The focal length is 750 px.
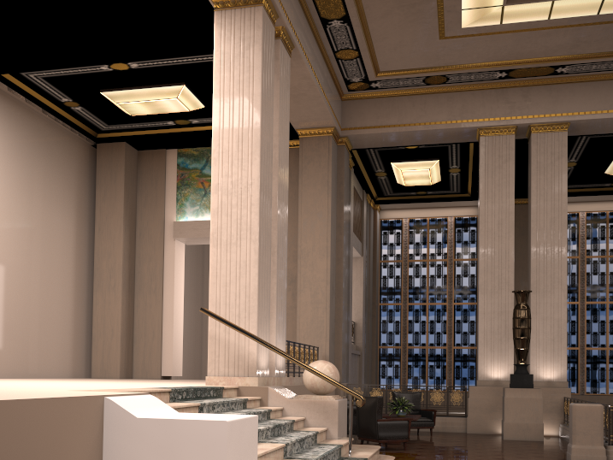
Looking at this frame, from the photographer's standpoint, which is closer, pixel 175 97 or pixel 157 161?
pixel 175 97

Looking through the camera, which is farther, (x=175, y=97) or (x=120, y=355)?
(x=120, y=355)

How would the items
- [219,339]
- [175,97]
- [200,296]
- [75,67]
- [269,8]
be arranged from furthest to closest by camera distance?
[200,296] → [175,97] → [75,67] → [269,8] → [219,339]

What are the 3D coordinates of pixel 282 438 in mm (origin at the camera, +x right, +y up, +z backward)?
(-249, -2219, -7861)

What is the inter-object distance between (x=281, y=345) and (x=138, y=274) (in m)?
7.07

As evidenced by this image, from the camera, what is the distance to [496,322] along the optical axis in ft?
51.5

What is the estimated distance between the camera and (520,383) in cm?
1399

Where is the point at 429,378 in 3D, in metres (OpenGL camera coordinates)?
(3.77, -4.51, -22.88)

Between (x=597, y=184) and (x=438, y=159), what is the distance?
5.36 meters

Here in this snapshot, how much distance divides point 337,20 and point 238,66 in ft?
11.5

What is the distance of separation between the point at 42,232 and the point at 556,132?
1070cm

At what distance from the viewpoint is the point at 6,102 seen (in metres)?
14.4

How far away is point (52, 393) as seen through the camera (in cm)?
527

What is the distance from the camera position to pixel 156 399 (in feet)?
19.4

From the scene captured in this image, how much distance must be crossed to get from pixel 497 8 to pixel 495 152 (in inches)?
143

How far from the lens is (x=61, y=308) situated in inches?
623

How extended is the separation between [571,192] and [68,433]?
65.4 feet

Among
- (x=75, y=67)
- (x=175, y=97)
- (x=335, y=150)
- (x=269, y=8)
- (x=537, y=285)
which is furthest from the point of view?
(x=335, y=150)

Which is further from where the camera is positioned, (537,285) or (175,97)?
(537,285)

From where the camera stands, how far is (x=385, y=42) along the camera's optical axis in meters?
14.8

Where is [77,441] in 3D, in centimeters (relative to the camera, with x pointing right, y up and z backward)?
(-152, -139, -478)

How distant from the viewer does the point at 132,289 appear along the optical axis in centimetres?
1729

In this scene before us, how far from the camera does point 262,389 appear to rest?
32.4 feet
